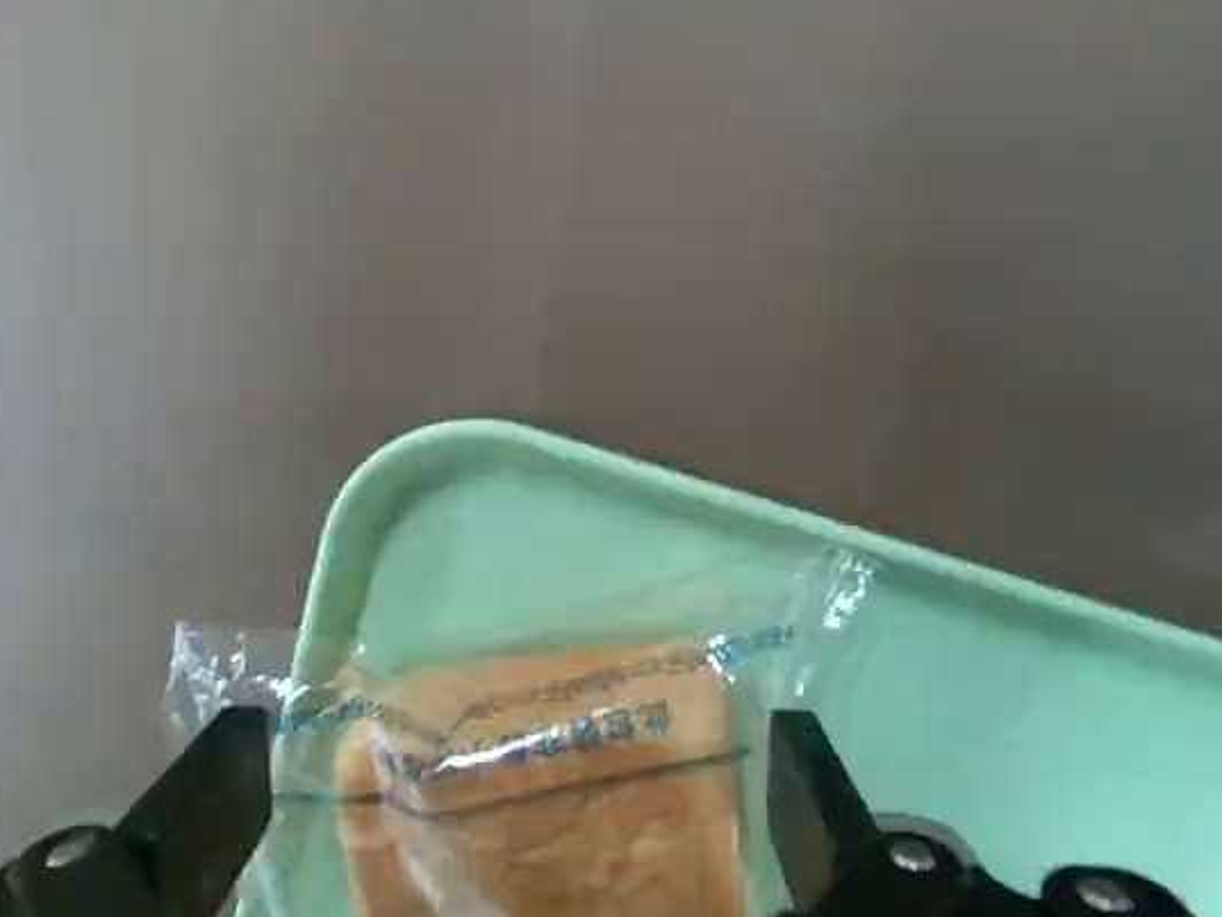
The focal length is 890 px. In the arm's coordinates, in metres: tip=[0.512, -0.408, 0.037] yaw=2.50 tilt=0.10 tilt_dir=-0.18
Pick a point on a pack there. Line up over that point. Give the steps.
Pack there: at (533, 792)
Where the gripper would land: (546, 656)
Gap right in the image ~ 0.000 m
Gap up in the image ~ -0.024 m
Image right, in the arm's axes = (cos(yaw), sin(yaw)) = (cos(2.50), sin(2.50)) = (-0.801, 0.598)
Image up, in the arm's axes = (-sin(yaw), cos(yaw)) = (-0.598, -0.801)
Move = gap right * image right + gap up * image up = 0.000 * (-0.801, 0.598) + (-0.024) * (-0.598, -0.801) = (0.014, 0.019) m
Target = tip + move = (0.512, -0.408) + (0.014, 0.019) = (0.526, -0.389) m
Distance to move = sqrt(0.014**2 + 0.019**2) = 0.024 m
Lined up already (within 0.02 m)? 0.024 >= 0.02, so no
